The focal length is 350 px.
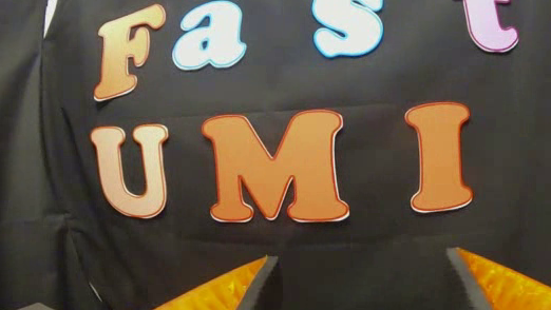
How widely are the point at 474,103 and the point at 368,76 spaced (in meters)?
0.310

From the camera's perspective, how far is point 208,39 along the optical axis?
1.053 meters

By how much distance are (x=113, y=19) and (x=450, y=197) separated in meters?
1.410

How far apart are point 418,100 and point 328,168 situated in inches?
12.57

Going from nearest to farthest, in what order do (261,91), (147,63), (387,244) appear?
(387,244)
(261,91)
(147,63)

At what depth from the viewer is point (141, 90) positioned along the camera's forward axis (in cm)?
109.2

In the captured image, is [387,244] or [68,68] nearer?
[387,244]

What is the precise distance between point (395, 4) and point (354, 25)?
0.160 m

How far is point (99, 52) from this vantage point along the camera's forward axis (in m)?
1.193

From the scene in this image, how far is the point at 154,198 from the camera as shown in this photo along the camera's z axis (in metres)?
1.026

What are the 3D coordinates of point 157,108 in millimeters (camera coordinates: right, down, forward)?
(-382, -159, 1057)

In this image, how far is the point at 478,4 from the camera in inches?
33.73

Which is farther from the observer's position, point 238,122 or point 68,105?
point 68,105

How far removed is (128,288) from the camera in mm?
1142

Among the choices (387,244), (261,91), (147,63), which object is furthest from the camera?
(147,63)

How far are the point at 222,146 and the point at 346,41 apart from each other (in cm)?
49.3

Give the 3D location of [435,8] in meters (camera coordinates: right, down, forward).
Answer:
(0.473, -0.516, 0.888)

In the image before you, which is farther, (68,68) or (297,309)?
(68,68)

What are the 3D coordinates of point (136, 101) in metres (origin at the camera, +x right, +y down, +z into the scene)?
(-0.473, -0.188, 1.088)

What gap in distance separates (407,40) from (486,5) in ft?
1.073

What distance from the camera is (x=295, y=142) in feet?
2.988

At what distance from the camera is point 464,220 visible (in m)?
0.794

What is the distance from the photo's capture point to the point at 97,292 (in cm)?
111.1
